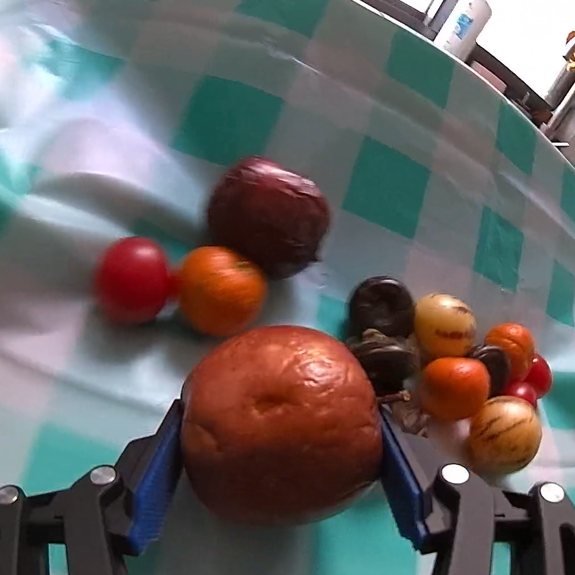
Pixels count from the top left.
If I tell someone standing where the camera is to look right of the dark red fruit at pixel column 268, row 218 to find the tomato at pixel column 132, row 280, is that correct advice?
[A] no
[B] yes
A

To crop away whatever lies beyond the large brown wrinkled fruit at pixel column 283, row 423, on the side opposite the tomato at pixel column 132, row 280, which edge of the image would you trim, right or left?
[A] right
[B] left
A

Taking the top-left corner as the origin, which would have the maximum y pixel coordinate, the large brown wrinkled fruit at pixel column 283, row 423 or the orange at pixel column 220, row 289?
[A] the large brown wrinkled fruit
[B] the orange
A

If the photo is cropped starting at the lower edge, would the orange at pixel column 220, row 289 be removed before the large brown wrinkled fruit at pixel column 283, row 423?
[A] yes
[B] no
B

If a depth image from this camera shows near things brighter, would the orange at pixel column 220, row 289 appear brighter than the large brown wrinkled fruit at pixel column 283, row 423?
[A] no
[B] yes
A

